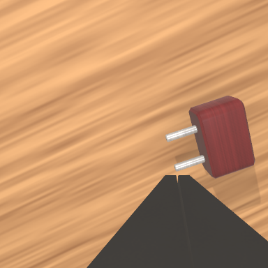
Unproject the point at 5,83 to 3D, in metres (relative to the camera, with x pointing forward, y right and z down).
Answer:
(0.151, -0.068, -0.027)

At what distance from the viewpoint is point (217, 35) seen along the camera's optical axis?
0.153m

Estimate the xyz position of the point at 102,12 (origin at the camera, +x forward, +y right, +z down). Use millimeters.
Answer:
(145, -17, -64)

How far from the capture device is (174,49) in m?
0.153

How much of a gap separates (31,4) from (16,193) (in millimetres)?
105

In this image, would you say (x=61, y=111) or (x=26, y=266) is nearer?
(x=61, y=111)

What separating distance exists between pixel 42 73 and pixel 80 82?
0.020 metres

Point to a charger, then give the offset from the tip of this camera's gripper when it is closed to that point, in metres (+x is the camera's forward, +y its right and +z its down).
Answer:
(218, 137), offset (0.034, 0.028, -0.019)

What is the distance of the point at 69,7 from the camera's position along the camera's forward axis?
0.471 feet

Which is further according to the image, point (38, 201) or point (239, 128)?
point (38, 201)

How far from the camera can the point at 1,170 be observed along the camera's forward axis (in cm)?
16.3

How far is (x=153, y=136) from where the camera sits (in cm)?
16.5

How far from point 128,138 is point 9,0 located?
94 millimetres

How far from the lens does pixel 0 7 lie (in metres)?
0.141

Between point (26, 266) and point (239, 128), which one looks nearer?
point (239, 128)

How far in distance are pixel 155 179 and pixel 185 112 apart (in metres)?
0.046

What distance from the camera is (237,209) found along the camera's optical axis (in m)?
0.184

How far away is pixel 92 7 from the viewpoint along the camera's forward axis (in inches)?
5.68
